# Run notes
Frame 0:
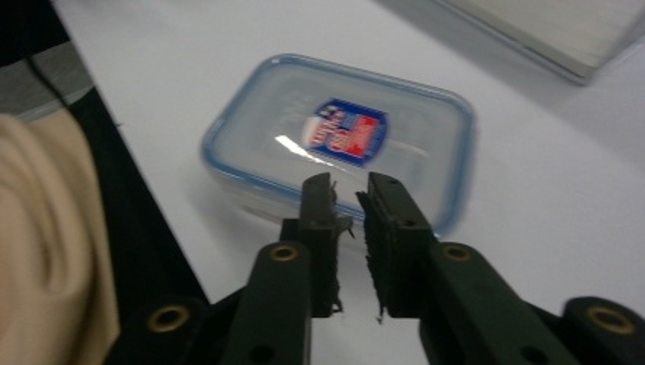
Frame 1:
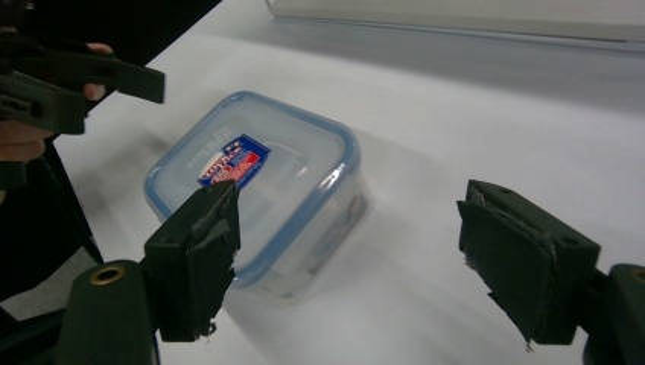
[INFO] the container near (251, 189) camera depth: 159 millimeters
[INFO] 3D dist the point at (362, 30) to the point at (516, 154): 186 millimeters
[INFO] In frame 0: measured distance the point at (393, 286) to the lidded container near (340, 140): 93 millimeters
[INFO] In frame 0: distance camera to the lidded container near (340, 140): 160 millimeters
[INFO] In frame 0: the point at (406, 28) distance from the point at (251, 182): 227 millimeters
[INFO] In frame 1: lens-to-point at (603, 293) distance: 61 millimeters
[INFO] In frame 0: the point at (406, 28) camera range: 296 millimeters
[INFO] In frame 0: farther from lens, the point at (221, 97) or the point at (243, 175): the point at (221, 97)
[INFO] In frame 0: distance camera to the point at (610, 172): 213 millimeters
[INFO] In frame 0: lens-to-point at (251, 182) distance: 154 millimeters
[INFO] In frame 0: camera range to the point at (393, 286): 78 millimeters
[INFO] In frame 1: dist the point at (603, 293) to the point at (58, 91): 225 millimeters
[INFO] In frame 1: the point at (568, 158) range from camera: 160 millimeters
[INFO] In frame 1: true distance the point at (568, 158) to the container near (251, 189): 155 millimeters
